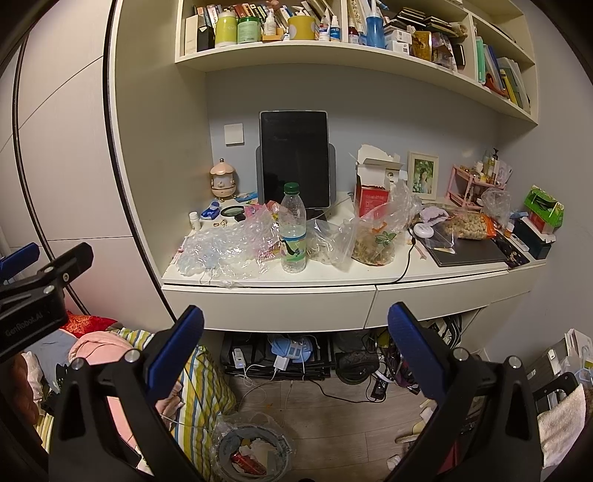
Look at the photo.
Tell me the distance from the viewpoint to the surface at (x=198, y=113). The depth is 28.5 inches.
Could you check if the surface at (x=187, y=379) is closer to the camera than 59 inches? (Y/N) Y
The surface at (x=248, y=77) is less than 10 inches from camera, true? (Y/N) N
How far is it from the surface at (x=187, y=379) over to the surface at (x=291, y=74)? My estimate is 47.9 inches.
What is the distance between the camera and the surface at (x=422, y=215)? Its depth is about 27.5 inches.
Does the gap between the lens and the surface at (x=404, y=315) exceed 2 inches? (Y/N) Y
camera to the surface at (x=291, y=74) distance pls The camera is 29.3 inches from the surface at (x=291, y=74).
